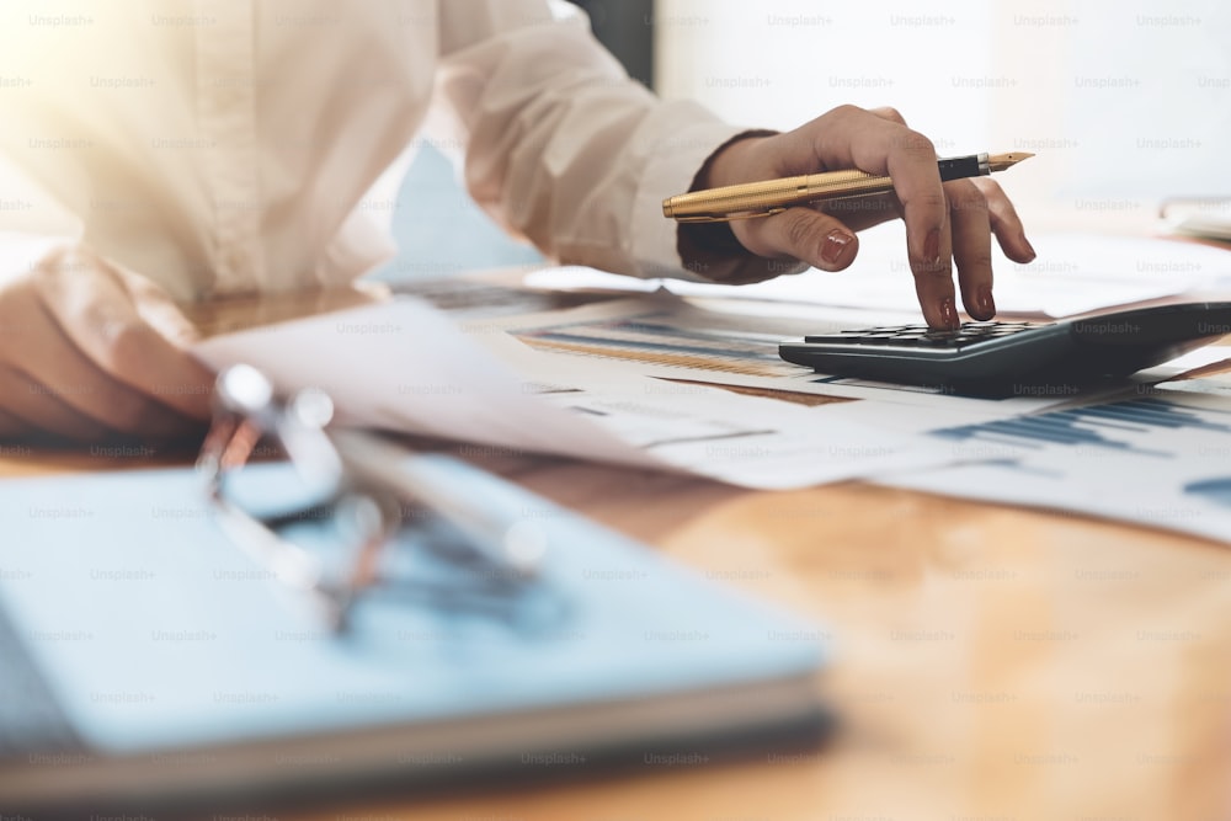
Prompt: I'd like the real length of the gold pen at (814, 188), please. I need it in inches. Round it. Reply in plain English.
Response: The estimated length of the gold pen at (814, 188) is 6 inches.

Prompt: Depth of the gold pen at (814, 188) from the viewer? I need it in inches. Round it. Reply in plain English.
Response: From where the picture was taken, the gold pen at (814, 188) is about 26 inches away.

Prompt: Measure the straight-line distance from the eyeglasses at (357, 513) to the gold pen at (814, 188). I need it in inches. Round it. Reply in plain English.
Response: The distance of the eyeglasses at (357, 513) from the gold pen at (814, 188) is about 12 inches.

